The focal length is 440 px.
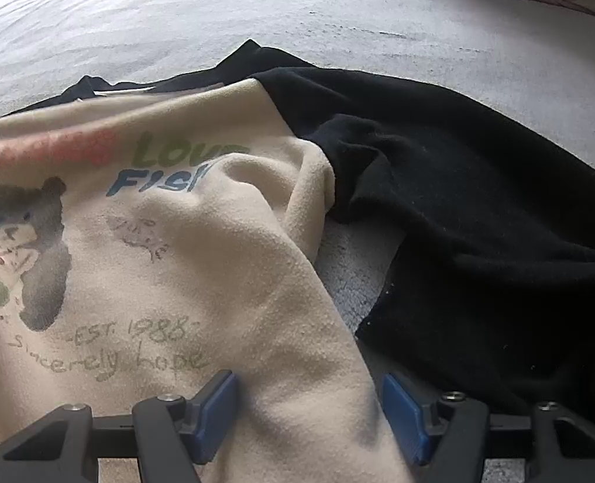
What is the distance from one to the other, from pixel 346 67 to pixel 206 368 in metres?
0.28

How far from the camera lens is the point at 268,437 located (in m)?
0.13

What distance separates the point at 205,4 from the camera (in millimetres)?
526

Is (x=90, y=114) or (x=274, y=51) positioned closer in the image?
(x=90, y=114)

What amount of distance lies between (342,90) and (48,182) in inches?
7.99

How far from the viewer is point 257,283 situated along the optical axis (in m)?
0.16

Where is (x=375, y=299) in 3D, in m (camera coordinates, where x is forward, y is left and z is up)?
(0.185, -0.034, -0.025)

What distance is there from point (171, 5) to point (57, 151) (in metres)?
0.41

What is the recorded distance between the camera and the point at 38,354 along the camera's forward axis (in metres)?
0.17

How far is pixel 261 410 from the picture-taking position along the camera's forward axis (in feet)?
0.44

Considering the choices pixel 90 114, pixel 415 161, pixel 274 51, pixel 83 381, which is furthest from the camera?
pixel 274 51

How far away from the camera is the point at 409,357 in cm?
15.8

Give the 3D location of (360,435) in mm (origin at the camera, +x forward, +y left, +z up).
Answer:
(118, -19, -57)

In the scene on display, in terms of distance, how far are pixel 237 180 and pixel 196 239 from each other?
0.143ft

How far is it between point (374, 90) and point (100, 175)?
0.609 ft

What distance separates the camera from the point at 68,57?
43.8 centimetres

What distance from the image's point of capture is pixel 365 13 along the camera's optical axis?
1.519 feet

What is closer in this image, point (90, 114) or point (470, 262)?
point (470, 262)

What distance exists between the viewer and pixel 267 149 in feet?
0.83

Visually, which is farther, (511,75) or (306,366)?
(511,75)

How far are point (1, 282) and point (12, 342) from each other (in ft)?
0.14

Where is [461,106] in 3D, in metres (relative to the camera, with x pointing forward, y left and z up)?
(0.253, -0.103, 0.087)

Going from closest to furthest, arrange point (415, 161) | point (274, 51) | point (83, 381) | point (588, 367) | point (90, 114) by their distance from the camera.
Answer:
point (588, 367) < point (83, 381) < point (415, 161) < point (90, 114) < point (274, 51)
